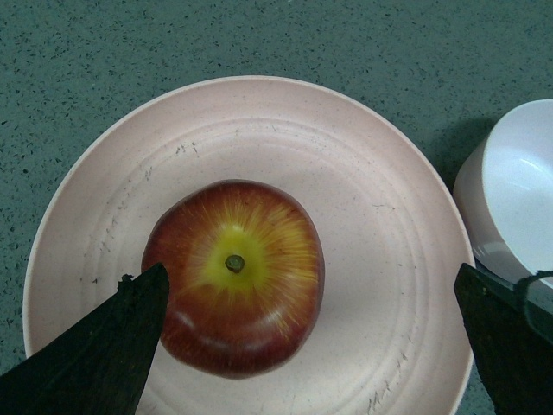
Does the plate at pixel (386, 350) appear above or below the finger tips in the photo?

below

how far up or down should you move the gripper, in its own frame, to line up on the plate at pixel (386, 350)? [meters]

0.097 down

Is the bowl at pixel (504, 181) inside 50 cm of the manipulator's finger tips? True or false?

true

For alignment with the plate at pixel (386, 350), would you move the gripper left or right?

right

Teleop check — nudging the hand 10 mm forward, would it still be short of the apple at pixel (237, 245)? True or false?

true

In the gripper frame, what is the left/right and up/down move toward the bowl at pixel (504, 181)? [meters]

0.149 right; 0.034 down

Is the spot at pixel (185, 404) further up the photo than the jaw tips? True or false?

false

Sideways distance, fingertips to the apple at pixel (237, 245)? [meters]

0.024 left

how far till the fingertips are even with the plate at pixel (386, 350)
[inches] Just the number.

2.0

